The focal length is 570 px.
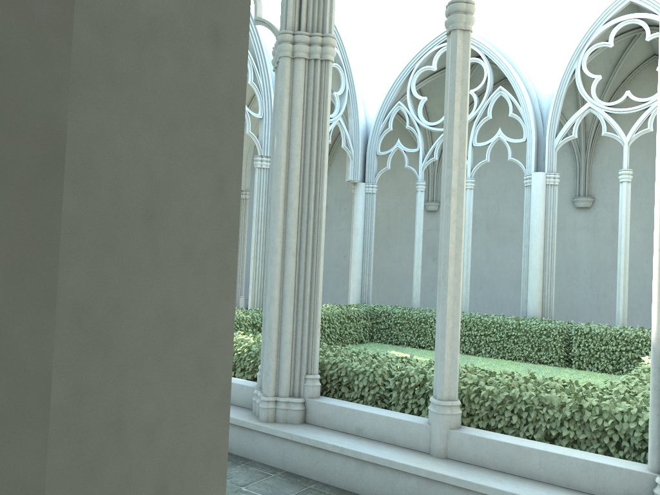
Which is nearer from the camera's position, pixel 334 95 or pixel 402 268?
pixel 334 95

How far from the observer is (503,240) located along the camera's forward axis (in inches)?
678

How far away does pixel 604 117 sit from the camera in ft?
39.0

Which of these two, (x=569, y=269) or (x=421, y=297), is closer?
(x=569, y=269)

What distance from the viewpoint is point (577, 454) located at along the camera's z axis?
160 inches

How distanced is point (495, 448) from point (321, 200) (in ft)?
8.68

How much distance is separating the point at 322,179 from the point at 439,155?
13.6 meters

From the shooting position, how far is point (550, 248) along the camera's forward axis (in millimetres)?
12316

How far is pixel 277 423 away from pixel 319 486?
2.47ft

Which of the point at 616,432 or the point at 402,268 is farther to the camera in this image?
the point at 402,268

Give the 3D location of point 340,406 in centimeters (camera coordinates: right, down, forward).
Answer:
(10, 143, 514)

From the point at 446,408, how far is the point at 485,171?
14.1 metres

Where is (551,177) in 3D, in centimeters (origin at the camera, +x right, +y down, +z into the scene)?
(479, -151, 1236)

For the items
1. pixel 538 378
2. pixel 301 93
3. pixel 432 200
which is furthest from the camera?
pixel 432 200

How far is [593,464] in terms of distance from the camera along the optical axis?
391 centimetres

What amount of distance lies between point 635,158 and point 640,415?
13.1 metres

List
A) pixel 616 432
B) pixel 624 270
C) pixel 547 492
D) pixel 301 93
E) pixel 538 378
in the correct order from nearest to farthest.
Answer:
1. pixel 547 492
2. pixel 616 432
3. pixel 538 378
4. pixel 301 93
5. pixel 624 270

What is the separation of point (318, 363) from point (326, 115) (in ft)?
7.80

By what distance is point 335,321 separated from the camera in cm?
1223

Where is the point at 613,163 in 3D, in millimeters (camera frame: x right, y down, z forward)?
(7718, -2292, 15573)

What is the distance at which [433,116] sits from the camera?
1802 centimetres

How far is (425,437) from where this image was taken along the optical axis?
4645mm

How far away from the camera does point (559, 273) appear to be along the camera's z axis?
53.2 feet
